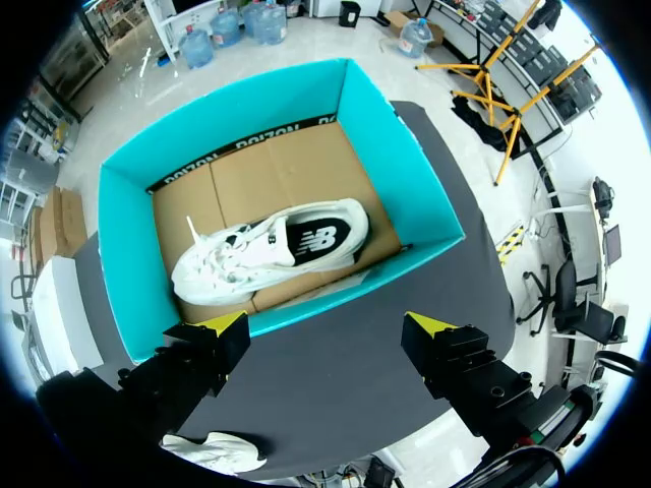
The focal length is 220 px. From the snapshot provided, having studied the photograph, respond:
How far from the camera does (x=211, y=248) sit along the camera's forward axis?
234mm

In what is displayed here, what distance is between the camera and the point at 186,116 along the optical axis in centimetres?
20.9

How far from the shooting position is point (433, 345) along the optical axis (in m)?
0.071

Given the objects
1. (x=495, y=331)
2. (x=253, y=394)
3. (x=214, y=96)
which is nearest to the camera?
(x=214, y=96)

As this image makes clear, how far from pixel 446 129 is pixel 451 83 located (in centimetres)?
80.6

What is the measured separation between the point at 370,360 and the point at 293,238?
0.240m

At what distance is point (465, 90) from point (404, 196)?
2.369 meters

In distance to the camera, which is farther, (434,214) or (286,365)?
(286,365)

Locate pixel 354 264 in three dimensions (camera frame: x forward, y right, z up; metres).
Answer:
(0.331, 0.042, -0.039)

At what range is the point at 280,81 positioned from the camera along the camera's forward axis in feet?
0.760

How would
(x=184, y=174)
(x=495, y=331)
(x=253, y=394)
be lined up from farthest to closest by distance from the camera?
(x=495, y=331)
(x=184, y=174)
(x=253, y=394)

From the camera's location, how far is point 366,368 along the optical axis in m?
0.316

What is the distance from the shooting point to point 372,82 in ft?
0.717

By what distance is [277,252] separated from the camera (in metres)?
0.214

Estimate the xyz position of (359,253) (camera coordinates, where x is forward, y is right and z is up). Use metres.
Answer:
(0.334, 0.050, -0.022)

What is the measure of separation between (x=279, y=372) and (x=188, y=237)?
272mm

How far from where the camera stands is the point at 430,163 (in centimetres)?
38.6

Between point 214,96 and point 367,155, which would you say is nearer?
point 214,96

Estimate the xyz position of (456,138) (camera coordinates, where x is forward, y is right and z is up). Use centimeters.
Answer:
(135.9, 102.7, 80.5)

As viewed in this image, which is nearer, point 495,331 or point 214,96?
point 214,96

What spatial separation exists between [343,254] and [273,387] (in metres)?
0.265

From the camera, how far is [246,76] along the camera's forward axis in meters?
1.266

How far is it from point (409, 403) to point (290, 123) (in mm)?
570
